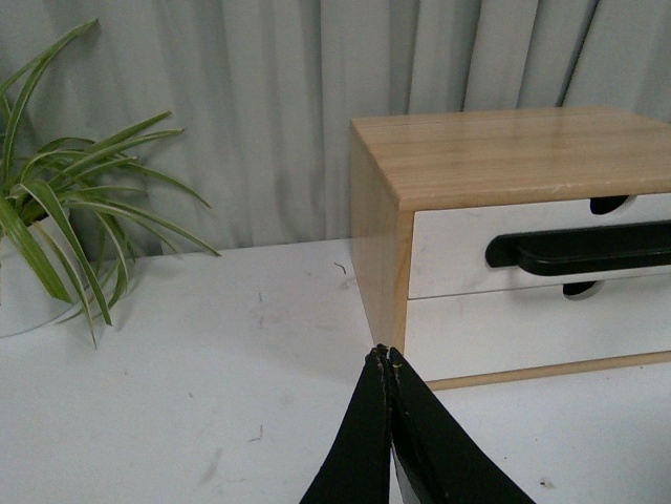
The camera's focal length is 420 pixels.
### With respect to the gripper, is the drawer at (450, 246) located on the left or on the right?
Right

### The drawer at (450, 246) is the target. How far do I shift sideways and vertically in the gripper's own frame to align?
Right 7.9 centimetres and down 8.3 centimetres

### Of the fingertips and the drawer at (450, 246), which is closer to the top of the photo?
The drawer at (450, 246)

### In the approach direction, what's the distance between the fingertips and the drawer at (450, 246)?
About 20.4 centimetres

